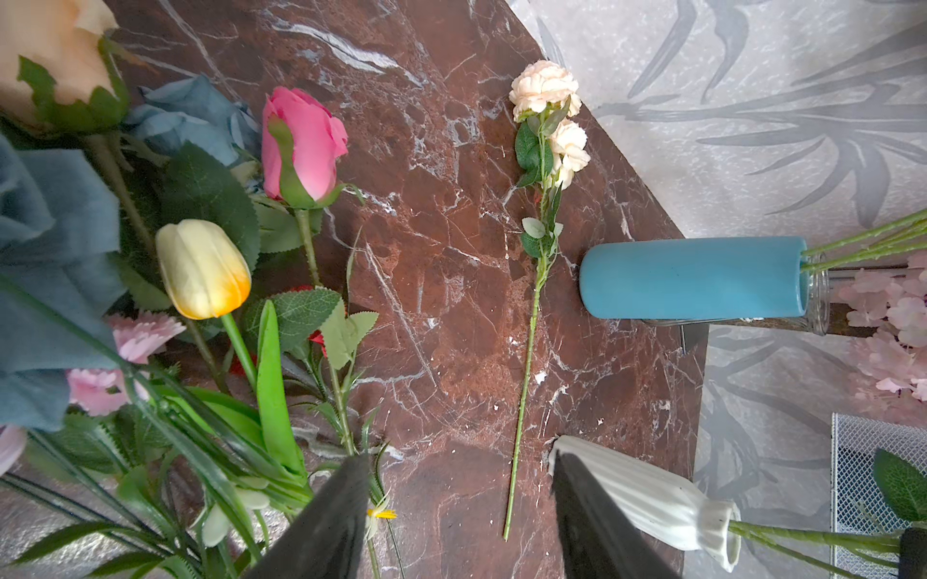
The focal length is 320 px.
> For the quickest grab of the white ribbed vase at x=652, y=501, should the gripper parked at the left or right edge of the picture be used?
right
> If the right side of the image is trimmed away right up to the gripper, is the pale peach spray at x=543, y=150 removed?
yes
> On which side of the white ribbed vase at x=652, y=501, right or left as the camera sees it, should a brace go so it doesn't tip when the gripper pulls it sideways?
left
